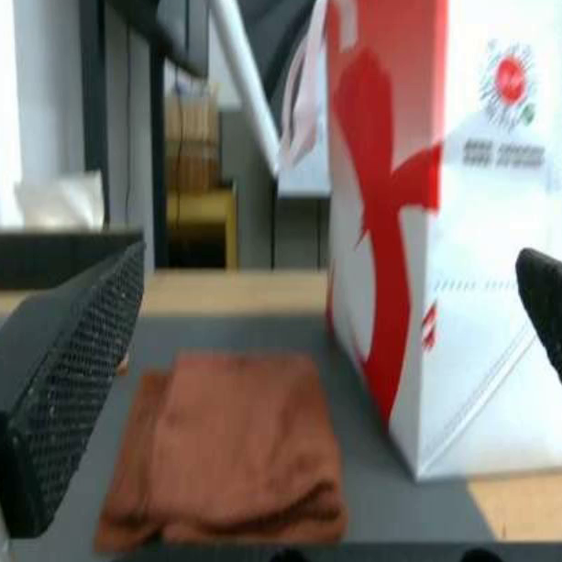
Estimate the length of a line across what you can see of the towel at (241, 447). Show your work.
Physical size ≈ 15.8 cm
Opposite edges: (117, 455), (337, 442)
Size in the image = √((337 - 117)² + (455 - 442)²) = 220 px
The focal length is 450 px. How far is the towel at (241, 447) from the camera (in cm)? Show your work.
Distance from the camera = focal length × physical size / size in the image = 450 × 15.8 / 220 = 32.3 cm
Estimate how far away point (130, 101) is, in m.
1.25
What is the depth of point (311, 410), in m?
0.36
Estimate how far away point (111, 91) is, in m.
1.12
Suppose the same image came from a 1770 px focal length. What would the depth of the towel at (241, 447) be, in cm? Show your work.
Distance from the camera = focal length × physical size / size in the image = 1770 × 15.8 / 220 = 127.1 cm
